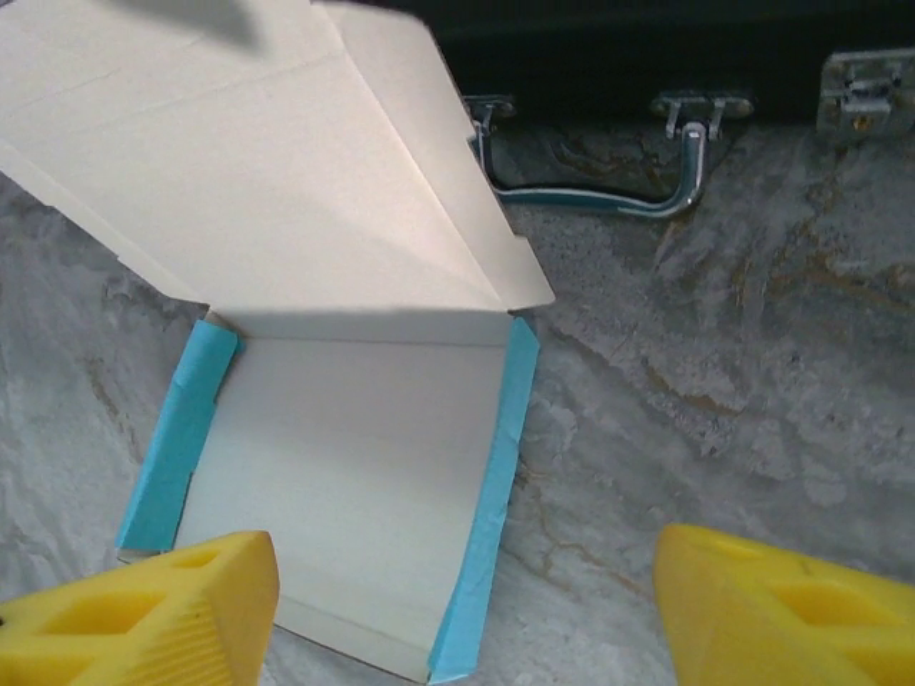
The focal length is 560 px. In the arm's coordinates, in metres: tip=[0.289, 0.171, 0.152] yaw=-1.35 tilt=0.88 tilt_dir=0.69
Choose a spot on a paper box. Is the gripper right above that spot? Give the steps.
Paper box: at (265, 153)
Spot straight below the gripper: (642, 536)
Offset right in the image ≈ -0.079 m
Offset up in the image ≈ 0.120 m
Image right, in the arm's axes = (cos(yaw), sin(yaw)) = (cos(-1.35), sin(-1.35)) = (0.219, -0.976)
Image up, in the arm's axes = (-sin(yaw), cos(yaw)) = (0.976, 0.219)
Move = offset right · image right + offset up · image up = -0.079 · (0.219, -0.976) + 0.120 · (0.976, 0.219) = (0.100, 0.103) m
Target = tip + move = (0.289, 0.171) + (0.100, 0.103) = (0.389, 0.274) m
Distance to move = √(0.100² + 0.103²) = 0.144 m
Lined up (within 0.02 m)? 0.144 ≥ 0.02, so no
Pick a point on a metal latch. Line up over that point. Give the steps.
Metal latch: at (865, 86)
Spot straight below the gripper: (642, 536)
Offset right in the image ≈ 0.091 m
Offset up in the image ≈ 0.128 m
Image right, in the arm's axes = (cos(yaw), sin(yaw)) = (cos(-1.35), sin(-1.35)) = (0.219, -0.976)
Image up, in the arm's axes = (-sin(yaw), cos(yaw)) = (0.976, 0.219)
Move = offset right · image right + offset up · image up = 0.091 · (0.219, -0.976) + 0.128 · (0.976, 0.219) = (0.145, -0.061) m
Target = tip + move = (0.289, 0.171) + (0.145, -0.061) = (0.434, 0.110) m
Distance to move = √(0.145² + (-0.061)²) = 0.157 m
Lined up before moving (within 0.02 m)? 0.157 ≥ 0.02, so no
